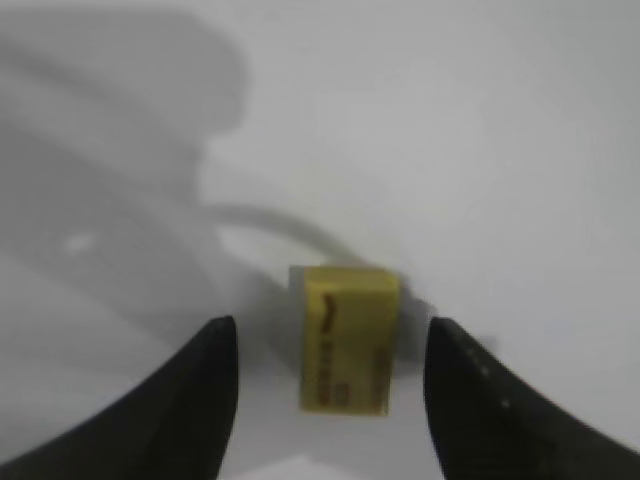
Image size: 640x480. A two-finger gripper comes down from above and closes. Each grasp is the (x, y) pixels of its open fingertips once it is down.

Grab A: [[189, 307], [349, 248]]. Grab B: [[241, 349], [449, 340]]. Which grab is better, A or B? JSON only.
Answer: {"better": "B", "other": "slips"}

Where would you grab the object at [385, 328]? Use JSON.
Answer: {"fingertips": [[255, 336], [435, 341]]}

